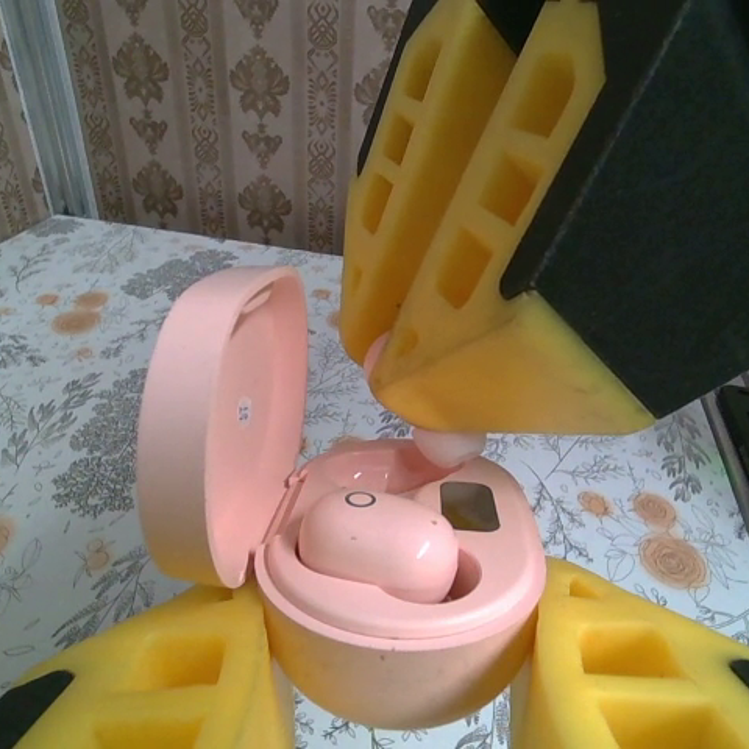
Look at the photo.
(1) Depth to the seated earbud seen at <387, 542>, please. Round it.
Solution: Roughly 3 in.
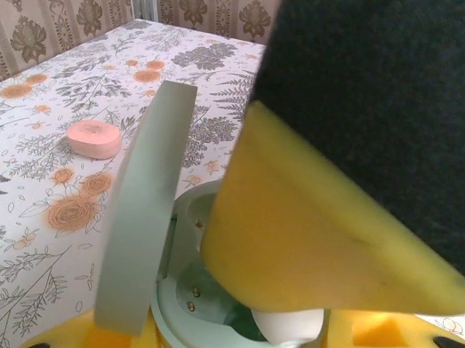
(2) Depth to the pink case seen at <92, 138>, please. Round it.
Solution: Roughly 14 in.
